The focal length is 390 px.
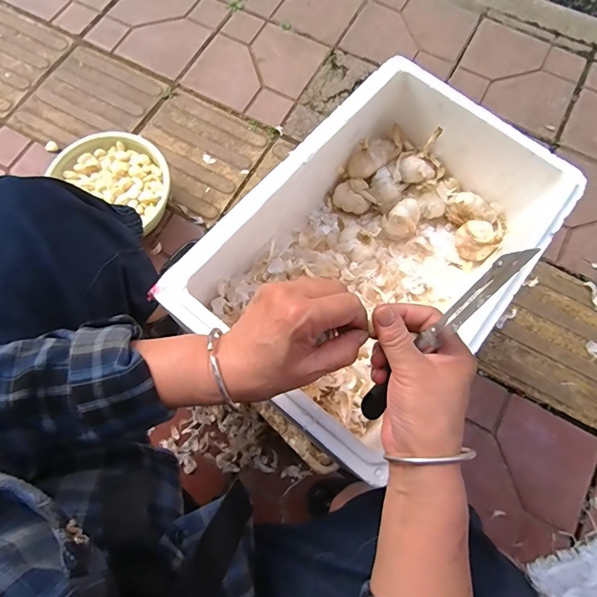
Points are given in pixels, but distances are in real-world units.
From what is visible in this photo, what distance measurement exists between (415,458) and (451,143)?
447mm

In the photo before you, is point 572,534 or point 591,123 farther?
point 591,123

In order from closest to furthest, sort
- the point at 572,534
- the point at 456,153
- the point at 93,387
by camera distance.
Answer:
the point at 93,387, the point at 456,153, the point at 572,534

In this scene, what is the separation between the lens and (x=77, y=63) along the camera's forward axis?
1.040 m

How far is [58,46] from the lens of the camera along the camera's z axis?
3.461ft

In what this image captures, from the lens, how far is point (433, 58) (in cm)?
103.8

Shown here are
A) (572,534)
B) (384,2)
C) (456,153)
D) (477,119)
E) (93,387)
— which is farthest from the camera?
(384,2)

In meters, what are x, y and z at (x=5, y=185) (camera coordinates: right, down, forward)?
(-0.284, -0.110, 0.381)

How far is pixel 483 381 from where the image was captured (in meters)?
0.800

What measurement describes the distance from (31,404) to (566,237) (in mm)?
1031

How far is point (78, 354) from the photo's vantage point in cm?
27.3

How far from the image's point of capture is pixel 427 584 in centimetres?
24.7

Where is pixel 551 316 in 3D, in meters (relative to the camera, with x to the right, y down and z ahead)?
(0.546, 0.040, 0.850)

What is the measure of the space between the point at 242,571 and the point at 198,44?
46.29 inches

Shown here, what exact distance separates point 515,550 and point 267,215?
754 mm

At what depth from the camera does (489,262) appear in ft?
1.892

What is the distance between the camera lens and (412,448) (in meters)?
0.265

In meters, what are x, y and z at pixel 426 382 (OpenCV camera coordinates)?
(0.086, 0.057, 0.267)

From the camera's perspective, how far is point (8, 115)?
3.254 feet

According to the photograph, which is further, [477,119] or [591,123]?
[591,123]

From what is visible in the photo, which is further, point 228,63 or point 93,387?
point 228,63

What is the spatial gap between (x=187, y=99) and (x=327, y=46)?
396 mm

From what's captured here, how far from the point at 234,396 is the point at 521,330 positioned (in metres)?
0.767
